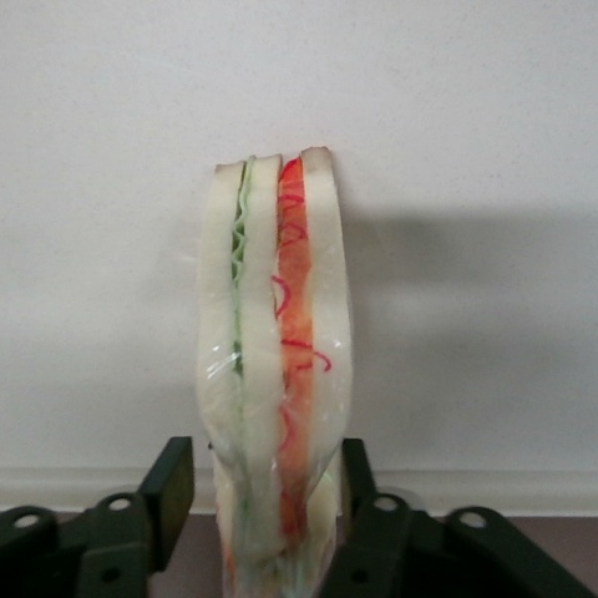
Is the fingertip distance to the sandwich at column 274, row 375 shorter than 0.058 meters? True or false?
True
